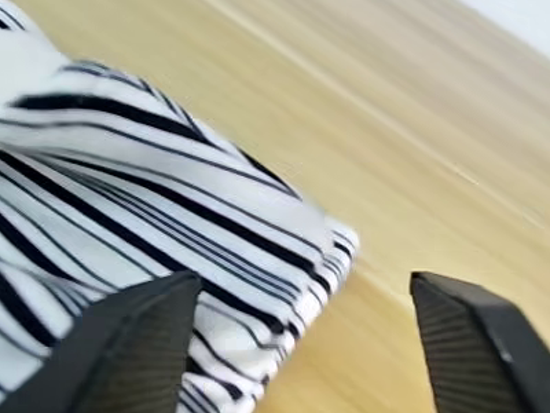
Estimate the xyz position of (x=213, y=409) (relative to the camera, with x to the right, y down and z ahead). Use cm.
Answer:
(-1.7, 5.7, 11.1)

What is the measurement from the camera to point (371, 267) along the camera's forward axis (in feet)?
0.582

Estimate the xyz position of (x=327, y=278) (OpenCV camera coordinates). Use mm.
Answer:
(20, 27, 154)

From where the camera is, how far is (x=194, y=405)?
0.360 ft

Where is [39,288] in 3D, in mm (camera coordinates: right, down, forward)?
(-65, 22, 112)

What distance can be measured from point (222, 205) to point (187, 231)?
0.017 metres

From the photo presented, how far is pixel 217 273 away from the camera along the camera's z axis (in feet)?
0.447

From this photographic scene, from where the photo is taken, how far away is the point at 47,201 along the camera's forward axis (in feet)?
0.436

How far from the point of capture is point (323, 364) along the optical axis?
13.5 cm

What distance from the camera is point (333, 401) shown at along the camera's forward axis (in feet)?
0.421

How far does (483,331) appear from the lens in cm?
6.6

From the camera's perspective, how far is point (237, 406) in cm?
11.4

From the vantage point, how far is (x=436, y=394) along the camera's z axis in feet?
0.279
